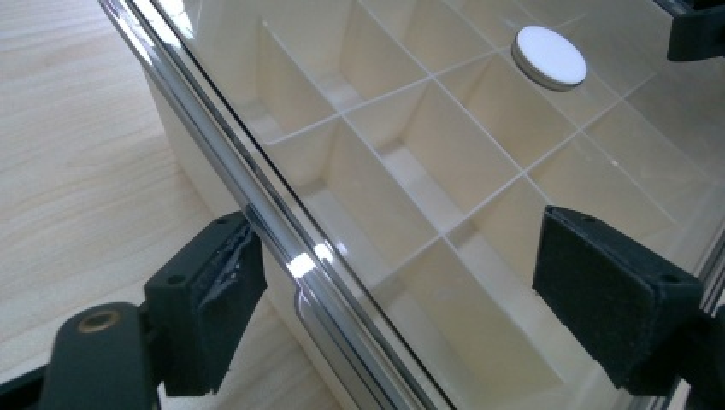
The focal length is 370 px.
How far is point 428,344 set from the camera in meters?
0.165

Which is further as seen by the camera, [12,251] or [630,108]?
[630,108]

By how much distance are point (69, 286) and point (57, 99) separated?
93 millimetres

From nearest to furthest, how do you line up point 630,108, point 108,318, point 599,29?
point 108,318, point 630,108, point 599,29

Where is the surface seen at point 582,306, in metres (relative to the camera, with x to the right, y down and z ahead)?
(0.048, 0.022, 0.080)

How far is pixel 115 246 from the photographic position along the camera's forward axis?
151 millimetres

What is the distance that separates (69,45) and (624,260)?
252mm

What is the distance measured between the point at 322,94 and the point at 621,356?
13.2 cm

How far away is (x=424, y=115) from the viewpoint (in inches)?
7.66

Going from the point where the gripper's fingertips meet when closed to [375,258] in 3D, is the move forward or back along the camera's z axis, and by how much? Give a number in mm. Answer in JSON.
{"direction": "forward", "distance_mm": 63}

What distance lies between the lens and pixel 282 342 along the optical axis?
5.94 inches

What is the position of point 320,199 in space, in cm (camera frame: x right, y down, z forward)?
(-2.1, -0.3, 18.4)

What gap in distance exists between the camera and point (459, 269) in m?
0.138

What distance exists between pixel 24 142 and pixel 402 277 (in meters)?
0.177

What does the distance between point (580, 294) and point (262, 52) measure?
0.534 ft

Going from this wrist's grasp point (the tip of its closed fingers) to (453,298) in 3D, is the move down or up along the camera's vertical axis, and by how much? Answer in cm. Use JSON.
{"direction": "down", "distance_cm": 3.0}

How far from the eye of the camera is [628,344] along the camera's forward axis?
0.223ft

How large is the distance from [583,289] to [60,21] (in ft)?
0.868

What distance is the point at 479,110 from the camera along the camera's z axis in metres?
0.231

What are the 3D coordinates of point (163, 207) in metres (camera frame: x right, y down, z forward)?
(-0.088, 0.001, 0.164)

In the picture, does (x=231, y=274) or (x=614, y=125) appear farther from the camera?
(x=614, y=125)

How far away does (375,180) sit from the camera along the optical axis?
15.4 centimetres

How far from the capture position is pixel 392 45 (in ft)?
0.623

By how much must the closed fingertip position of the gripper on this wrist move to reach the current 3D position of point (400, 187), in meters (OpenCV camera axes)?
(0.005, -0.014, 0.030)

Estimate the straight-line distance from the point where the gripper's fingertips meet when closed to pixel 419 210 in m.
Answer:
0.031

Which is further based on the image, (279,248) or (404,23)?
(404,23)

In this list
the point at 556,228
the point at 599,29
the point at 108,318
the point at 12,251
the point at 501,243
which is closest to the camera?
the point at 108,318
